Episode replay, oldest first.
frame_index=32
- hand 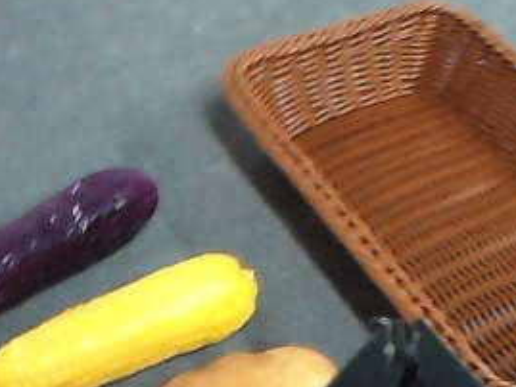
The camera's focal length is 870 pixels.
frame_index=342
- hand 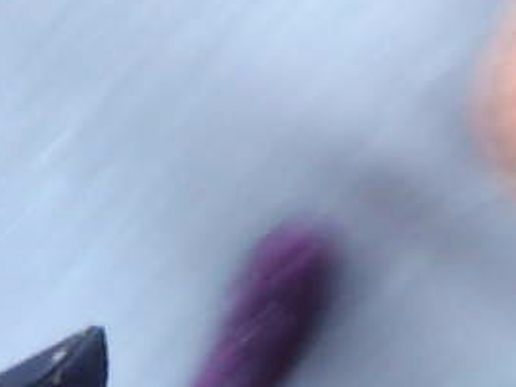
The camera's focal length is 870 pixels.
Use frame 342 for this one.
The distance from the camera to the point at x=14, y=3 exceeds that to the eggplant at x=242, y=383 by 19.5 centimetres.
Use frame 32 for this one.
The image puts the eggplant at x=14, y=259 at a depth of 47.4 centimetres.
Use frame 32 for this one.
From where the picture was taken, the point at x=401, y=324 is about 12.6 centimetres away.
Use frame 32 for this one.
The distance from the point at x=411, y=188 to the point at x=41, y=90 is 25.5 centimetres.
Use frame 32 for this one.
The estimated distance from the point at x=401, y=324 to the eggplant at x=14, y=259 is 37.6 centimetres.
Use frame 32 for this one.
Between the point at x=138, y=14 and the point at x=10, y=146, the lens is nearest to the point at x=10, y=146.
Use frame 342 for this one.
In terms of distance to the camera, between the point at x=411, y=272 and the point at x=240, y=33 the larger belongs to the point at x=240, y=33.
